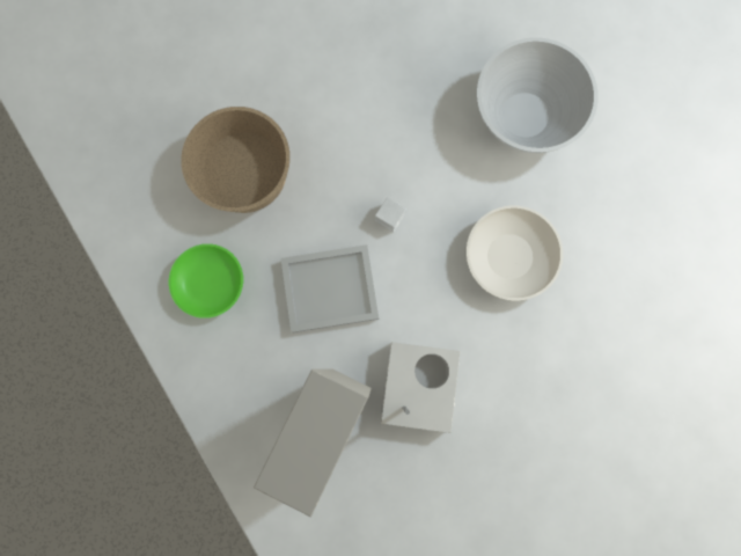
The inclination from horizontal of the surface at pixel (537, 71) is 55°.
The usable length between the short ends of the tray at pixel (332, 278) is 8.5 centimeters.
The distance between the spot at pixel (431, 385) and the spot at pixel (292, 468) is 27.0 centimeters.
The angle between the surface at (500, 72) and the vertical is 30°.
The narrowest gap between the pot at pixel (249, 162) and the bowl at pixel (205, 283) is 4.0 centimeters.
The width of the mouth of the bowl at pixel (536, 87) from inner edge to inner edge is 12.4 centimeters.
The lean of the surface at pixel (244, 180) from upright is 90°.
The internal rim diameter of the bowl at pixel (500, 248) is 10.2 centimeters.
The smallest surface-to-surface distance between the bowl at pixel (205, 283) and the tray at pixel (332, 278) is 4.4 centimeters.
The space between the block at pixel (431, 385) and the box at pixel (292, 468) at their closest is 1.5 centimeters.
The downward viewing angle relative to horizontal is 82°.
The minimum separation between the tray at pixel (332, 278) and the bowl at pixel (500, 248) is 10.8 centimeters.
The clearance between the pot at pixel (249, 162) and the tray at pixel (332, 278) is 6.2 centimeters.
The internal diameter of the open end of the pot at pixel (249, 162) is 11.2 centimeters.
